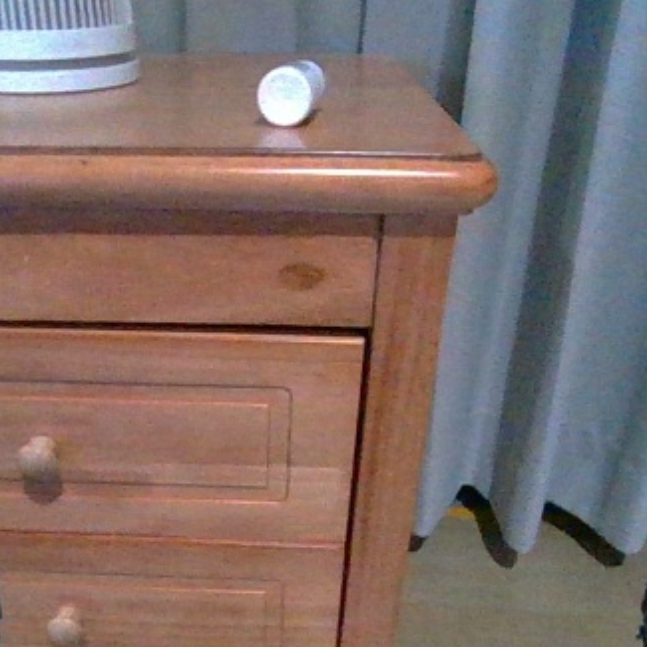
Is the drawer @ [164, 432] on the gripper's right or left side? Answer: Going by the photo, left.
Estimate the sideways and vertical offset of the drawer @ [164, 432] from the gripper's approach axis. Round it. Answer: Go 2 inches to the left and 7 inches down.
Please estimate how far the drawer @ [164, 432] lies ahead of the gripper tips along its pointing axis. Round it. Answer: Approximately 13 inches.
